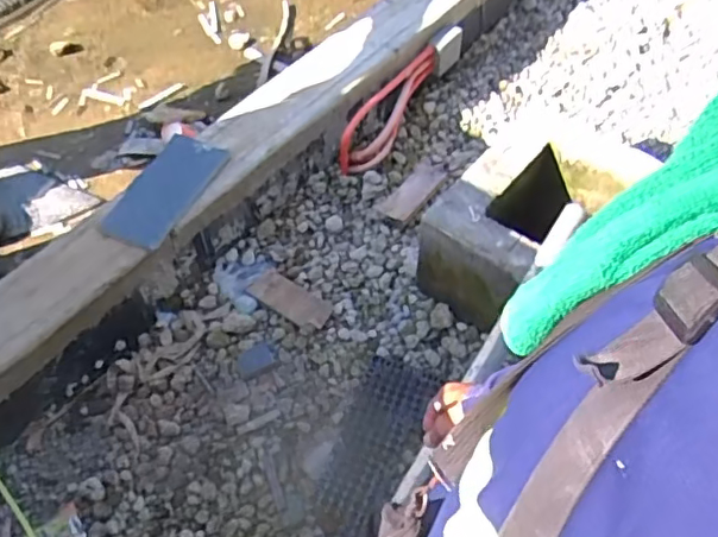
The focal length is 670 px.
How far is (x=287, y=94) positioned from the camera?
1.895 meters

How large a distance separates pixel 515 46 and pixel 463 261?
48.29 inches

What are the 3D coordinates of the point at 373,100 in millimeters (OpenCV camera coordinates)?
(44, -498, 1982)

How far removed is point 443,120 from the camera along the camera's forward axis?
2159 millimetres

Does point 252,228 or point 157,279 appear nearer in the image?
point 157,279

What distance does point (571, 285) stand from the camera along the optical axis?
333 mm

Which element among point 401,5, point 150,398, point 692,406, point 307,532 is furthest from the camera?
point 401,5

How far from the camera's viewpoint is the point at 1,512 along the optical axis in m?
1.433

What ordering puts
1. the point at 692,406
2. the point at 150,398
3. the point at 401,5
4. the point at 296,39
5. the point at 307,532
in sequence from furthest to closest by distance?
the point at 296,39, the point at 401,5, the point at 150,398, the point at 307,532, the point at 692,406

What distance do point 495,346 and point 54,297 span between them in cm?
96.9

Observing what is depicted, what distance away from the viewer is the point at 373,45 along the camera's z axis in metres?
2.018

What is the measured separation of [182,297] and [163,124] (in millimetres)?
631

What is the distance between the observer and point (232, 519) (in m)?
1.446

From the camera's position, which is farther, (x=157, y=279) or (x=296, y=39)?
(x=296, y=39)

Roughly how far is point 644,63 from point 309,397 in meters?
1.696

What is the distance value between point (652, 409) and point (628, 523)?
4.4 centimetres

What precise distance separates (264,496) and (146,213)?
0.716 metres

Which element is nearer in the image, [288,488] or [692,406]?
[692,406]

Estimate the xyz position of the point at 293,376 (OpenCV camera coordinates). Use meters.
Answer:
(-0.160, 0.261, 1.626)

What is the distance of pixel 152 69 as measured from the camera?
2285mm

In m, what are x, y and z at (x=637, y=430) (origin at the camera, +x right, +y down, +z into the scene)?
(0.108, 0.063, 0.260)

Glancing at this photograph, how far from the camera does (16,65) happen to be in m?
2.321

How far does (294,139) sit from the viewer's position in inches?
71.21
